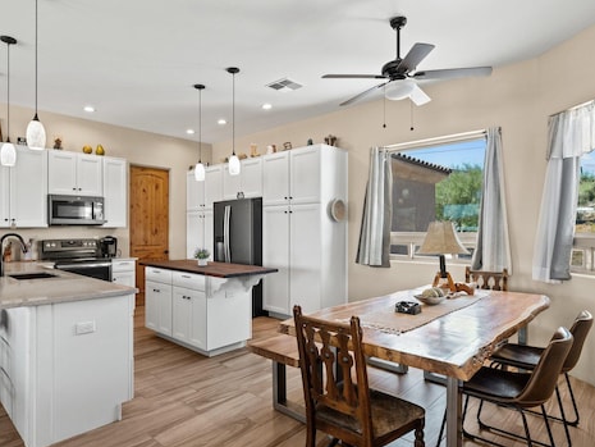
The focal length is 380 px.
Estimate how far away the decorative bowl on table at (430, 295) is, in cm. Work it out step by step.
Edge pixels: (417, 299), (443, 291)
Real size ≈ 20.1 cm
Apparent size = √((443 - 417)² + (299 - 291)²) = 27 px
Distance from the camera = focal length × real size / apparent size = 380 × 20.1 / 27 = 282.9 cm
